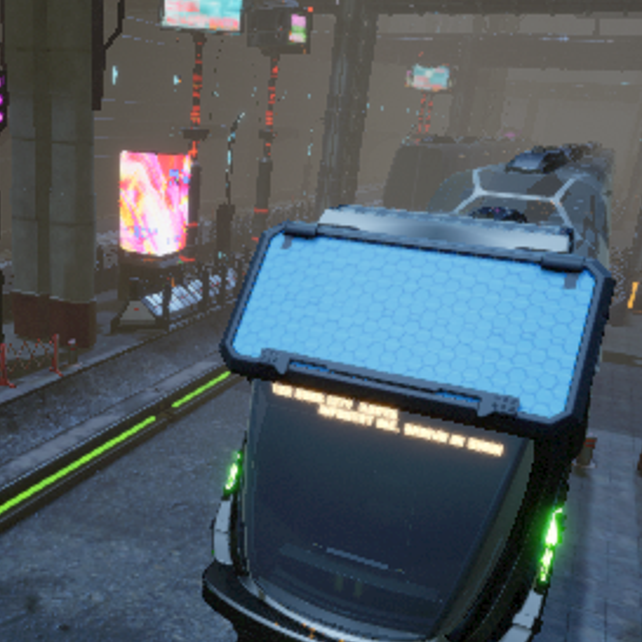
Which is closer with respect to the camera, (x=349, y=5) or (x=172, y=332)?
(x=172, y=332)

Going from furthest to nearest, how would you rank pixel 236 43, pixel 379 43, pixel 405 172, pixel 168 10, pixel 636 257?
pixel 379 43, pixel 236 43, pixel 405 172, pixel 636 257, pixel 168 10

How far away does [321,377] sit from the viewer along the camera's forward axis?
18.5 feet

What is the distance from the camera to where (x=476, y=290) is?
5.77 metres

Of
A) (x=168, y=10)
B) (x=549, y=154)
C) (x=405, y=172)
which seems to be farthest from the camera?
(x=405, y=172)

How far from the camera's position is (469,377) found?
215 inches

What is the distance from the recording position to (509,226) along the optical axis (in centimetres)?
644

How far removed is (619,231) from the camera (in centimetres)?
5385

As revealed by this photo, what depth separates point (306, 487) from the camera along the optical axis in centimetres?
752

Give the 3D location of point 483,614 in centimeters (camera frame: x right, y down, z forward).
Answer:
(120, 226, 577)

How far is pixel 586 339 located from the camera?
5.42m

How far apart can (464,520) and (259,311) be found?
9.81 feet

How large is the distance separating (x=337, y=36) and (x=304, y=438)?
3109 cm

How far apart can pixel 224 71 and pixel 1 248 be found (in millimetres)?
27699

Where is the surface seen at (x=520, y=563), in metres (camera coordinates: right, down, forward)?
(1.48, 1.88, 5.86)

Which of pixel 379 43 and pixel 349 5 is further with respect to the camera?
pixel 379 43

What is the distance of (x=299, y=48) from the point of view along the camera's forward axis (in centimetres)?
3005

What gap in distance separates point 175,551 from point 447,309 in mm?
7700

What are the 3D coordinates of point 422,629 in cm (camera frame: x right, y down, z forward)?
(76, 242, 580)

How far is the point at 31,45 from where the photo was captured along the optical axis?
16270 millimetres

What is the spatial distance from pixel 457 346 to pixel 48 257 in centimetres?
1440

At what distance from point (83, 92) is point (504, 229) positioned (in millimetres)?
12601

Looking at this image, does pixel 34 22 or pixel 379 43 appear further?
pixel 379 43
